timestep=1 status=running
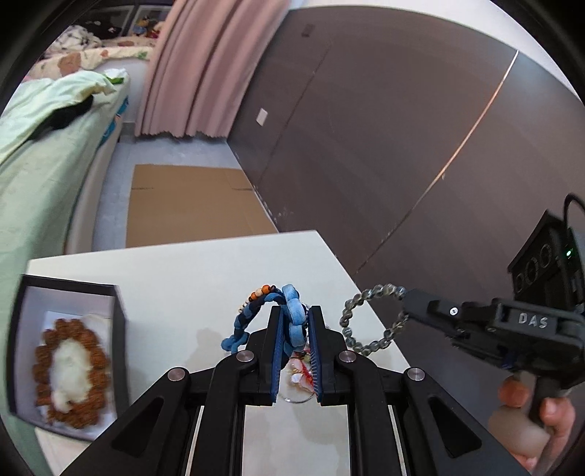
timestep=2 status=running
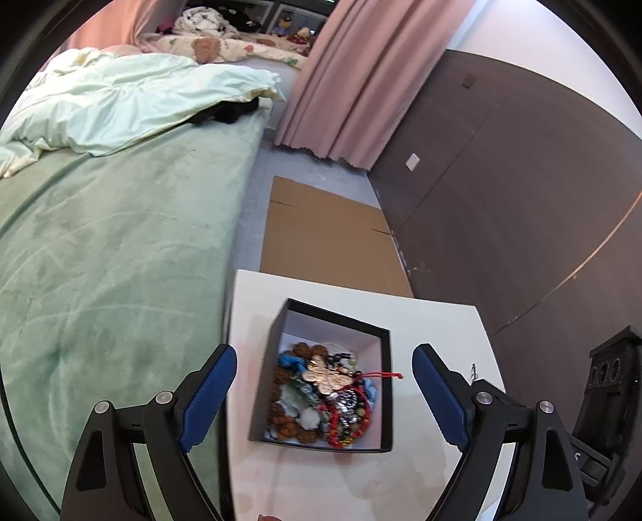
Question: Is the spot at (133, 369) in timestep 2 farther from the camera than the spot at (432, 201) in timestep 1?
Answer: No

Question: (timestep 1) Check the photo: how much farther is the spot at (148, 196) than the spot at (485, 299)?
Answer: 44 cm

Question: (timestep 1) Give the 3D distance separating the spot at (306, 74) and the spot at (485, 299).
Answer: 117 cm

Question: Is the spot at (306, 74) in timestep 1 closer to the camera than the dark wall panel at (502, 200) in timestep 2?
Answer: No

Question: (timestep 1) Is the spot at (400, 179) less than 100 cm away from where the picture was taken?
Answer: Yes

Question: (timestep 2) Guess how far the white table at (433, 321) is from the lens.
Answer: 36 cm

